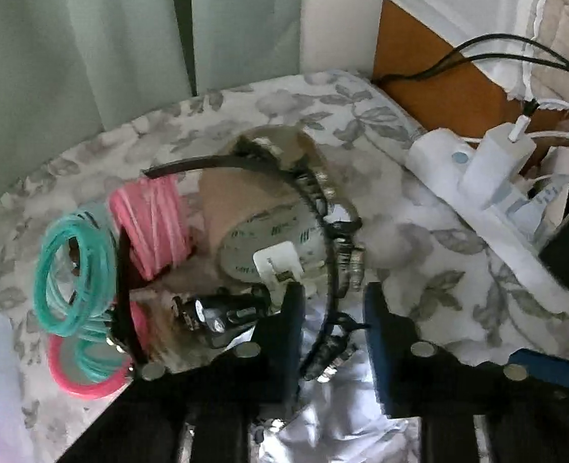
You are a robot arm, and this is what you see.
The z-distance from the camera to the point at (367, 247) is 20.7 cm.
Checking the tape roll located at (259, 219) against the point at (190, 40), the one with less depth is the tape roll located at (259, 219).
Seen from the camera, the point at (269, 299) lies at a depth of 13.8 cm.
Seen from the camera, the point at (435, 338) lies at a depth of 16.7 cm.
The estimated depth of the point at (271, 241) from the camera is 16.0 cm.
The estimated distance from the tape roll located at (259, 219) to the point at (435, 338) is 12.8 cm.
